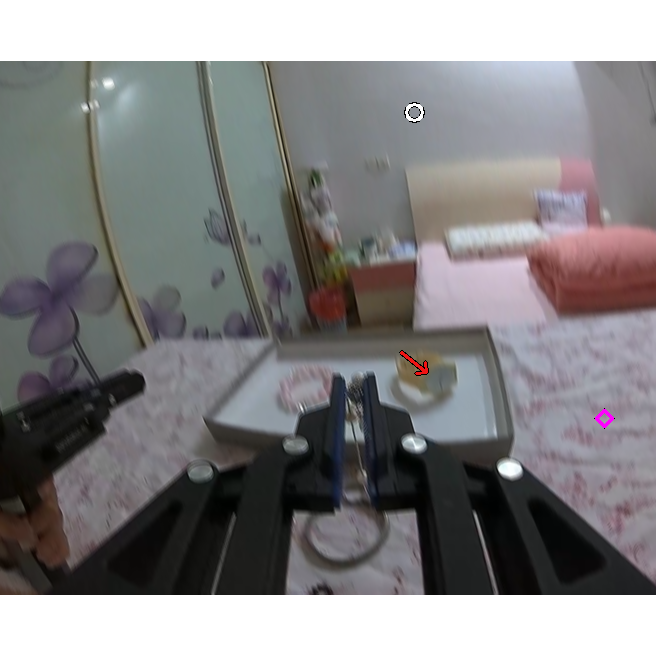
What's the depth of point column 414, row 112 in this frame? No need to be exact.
Approx. 1.8 m.
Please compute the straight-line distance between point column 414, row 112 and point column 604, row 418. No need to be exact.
Approx. 2.3 m.
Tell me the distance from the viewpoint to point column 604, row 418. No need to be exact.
Approx. 0.2 m.
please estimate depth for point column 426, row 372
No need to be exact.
Approx. 0.3 m.
